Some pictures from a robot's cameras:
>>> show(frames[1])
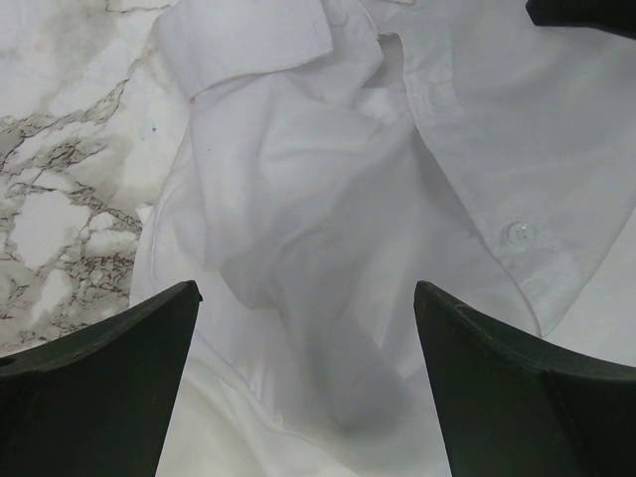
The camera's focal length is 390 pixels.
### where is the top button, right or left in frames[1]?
right

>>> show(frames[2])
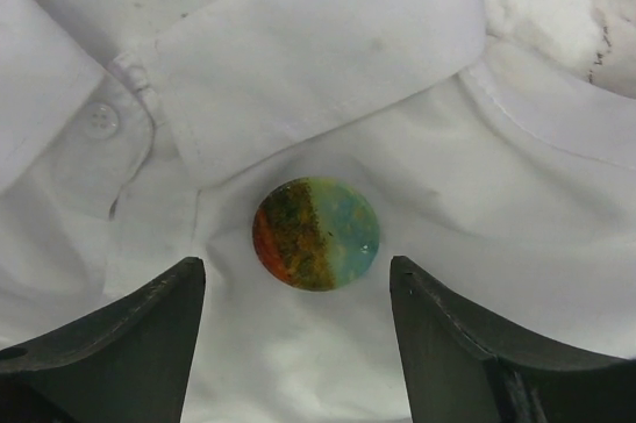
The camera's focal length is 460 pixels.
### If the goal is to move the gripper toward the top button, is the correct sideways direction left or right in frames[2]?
left

